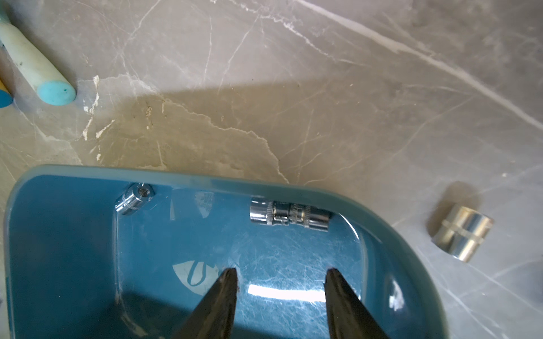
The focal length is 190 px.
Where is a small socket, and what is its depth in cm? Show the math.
Position in the image: (134, 198)
Edge pixels: (125, 190), (141, 206)
Size in the image = sqrt((141 - 125)**2 + (206 - 190)**2) = 23 px
Physical size ~ 1.8 cm
Distance from the camera = focal length * physical size / size in the image = 190 * 1.8 / 23 = 14.9 cm
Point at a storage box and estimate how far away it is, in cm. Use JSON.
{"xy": [58, 234], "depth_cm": 14.2}
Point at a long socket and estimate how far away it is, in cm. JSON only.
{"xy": [289, 215], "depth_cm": 12.3}
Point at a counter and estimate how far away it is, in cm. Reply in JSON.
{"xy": [352, 102], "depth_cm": 12.5}
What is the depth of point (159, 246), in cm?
16.8
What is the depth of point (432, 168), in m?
0.116
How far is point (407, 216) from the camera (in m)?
0.121
